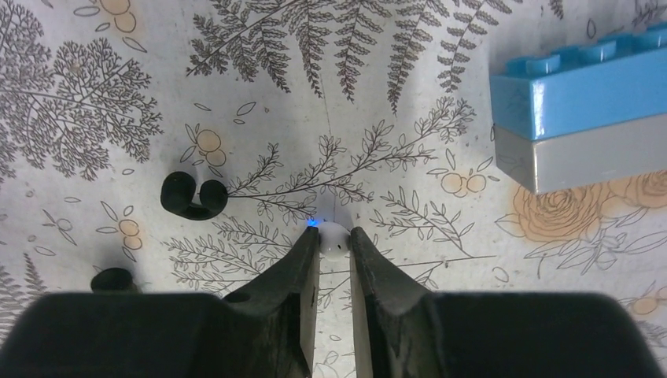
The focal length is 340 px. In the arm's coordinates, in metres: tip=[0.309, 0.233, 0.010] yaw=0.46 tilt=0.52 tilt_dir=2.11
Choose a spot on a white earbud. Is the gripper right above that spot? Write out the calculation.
White earbud: pixel (334, 235)
Spot straight below the gripper: (335, 232)
Error right in the image: about 0.000 m
Error up in the image: about -0.001 m
Image right, in the arm's axes = (cos(yaw), sin(yaw)) = (cos(0.46), sin(0.46)) = (0.896, 0.444)
Image up, in the arm's axes = (-sin(yaw), cos(yaw)) = (-0.444, 0.896)
Move = error right * image right + error up * image up = 0.000 * (0.896, 0.444) + (-0.001) * (-0.444, 0.896) = (0.000, -0.001) m
Goal = tip + move = (0.309, 0.233) + (0.000, -0.001) = (0.309, 0.232) m
Distance to move = sqrt(0.000^2 + (-0.001)^2) = 0.001 m
Lined up (within 0.02 m)? 0.001 < 0.02, so yes
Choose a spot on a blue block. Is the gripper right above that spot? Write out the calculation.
Blue block: pixel (591, 87)
Spot straight below the gripper: (335, 232)
Error right in the image: about 0.079 m
Error up in the image: about 0.063 m
Image right, in the arm's axes = (cos(yaw), sin(yaw)) = (cos(0.46), sin(0.46)) = (0.896, 0.444)
Image up, in the arm's axes = (-sin(yaw), cos(yaw)) = (-0.444, 0.896)
Move = error right * image right + error up * image up = 0.079 * (0.896, 0.444) + 0.063 * (-0.444, 0.896) = (0.043, 0.092) m
Goal = tip + move = (0.309, 0.233) + (0.043, 0.092) = (0.352, 0.325) m
Distance to move = sqrt(0.043^2 + 0.092^2) = 0.102 m
Lined up (within 0.02 m)? 0.102 >= 0.02, so no
